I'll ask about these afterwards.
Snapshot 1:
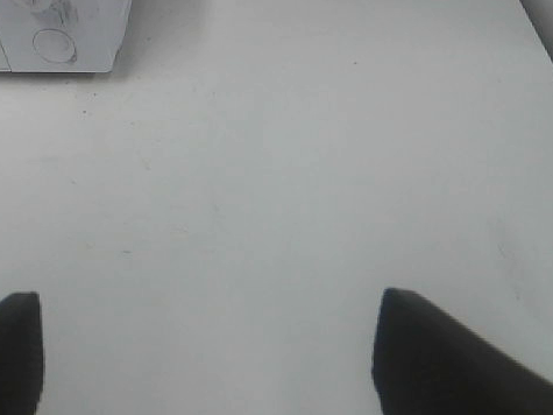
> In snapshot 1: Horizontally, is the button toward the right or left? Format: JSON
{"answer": "left"}
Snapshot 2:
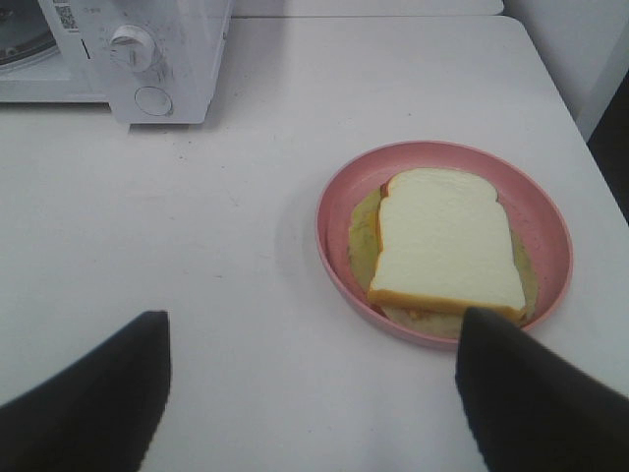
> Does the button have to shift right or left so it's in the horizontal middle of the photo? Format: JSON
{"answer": "right"}
